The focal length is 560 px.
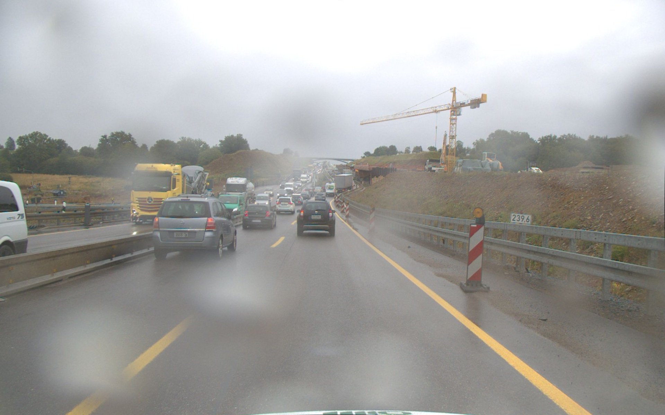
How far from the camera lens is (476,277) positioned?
34.4 feet

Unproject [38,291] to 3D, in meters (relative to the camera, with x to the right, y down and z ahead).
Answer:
(-5.08, 1.41, 9.49)

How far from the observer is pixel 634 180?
24.6 m

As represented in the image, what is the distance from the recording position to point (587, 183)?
2869 centimetres

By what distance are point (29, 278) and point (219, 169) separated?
5565mm

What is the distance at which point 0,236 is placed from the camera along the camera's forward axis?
10242 millimetres

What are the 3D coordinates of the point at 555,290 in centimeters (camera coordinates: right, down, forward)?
(379, 144, 974)

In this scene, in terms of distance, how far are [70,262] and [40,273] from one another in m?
1.17

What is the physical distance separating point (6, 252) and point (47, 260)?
1100 millimetres

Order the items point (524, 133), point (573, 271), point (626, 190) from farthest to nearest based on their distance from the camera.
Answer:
point (626, 190) > point (524, 133) > point (573, 271)

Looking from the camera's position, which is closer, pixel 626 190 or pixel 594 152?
pixel 594 152

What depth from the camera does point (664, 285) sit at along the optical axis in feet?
25.3

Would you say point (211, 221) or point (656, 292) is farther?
point (211, 221)

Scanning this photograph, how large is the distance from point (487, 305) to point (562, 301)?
4.40 ft

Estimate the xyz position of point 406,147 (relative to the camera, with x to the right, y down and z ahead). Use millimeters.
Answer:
(3660, -2872, 29959)

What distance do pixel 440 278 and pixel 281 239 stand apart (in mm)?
13457

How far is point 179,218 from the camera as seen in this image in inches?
547

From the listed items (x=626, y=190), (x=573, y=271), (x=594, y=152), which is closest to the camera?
(x=573, y=271)

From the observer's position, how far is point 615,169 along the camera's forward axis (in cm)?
3050

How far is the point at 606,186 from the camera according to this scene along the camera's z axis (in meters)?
26.0

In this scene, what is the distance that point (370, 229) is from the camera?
29972 mm

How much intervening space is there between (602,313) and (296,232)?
59.2 ft

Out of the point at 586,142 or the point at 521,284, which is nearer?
the point at 521,284
